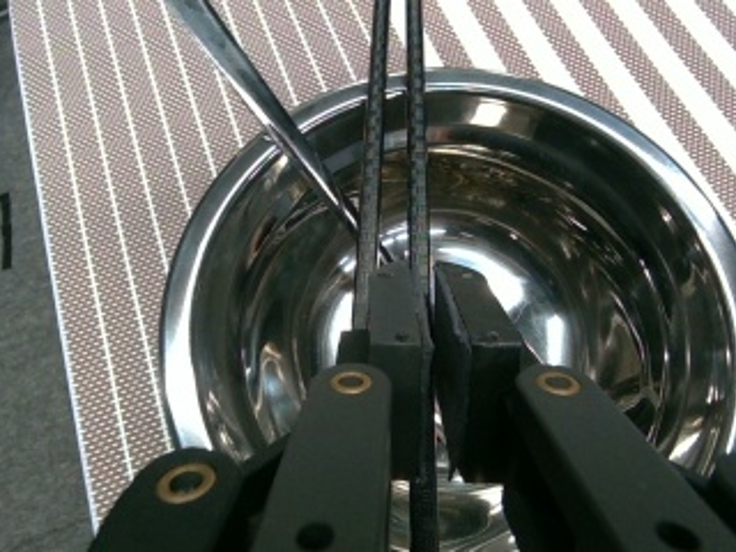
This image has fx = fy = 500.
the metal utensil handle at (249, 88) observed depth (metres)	0.127
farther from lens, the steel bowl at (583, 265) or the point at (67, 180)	point at (67, 180)
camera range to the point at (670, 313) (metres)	0.126
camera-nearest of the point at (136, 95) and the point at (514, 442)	point at (514, 442)
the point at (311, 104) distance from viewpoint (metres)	0.135
